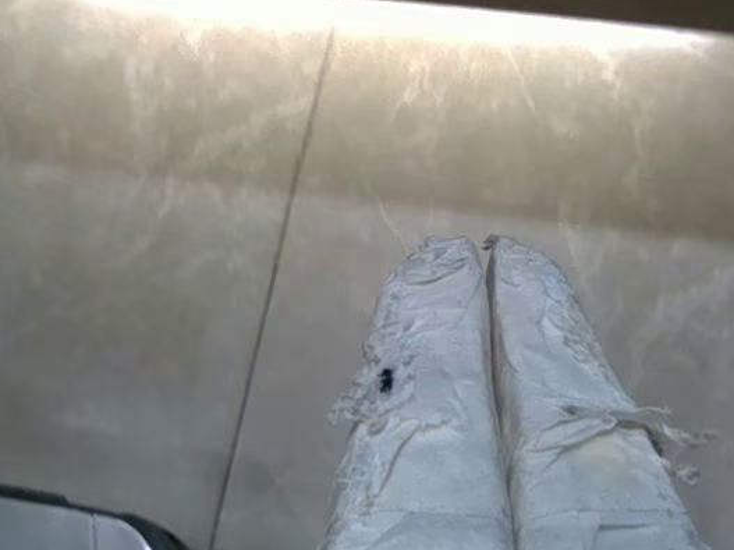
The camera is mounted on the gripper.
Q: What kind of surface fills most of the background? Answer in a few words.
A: A smooth, shiny beige surface
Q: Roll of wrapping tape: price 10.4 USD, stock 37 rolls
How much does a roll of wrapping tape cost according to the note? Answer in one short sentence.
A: A roll of wrapping tape costs 10.4 USD.
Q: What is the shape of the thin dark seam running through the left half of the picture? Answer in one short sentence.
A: It is a nearly straight, slanted line.
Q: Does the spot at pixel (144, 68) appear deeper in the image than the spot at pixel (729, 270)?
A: yes
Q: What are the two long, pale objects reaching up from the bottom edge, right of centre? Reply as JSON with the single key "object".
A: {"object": "gripper fingers wrapped in frayed white tape or fabric"}
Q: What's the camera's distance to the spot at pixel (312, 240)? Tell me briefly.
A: I'd say 84.1 cm.
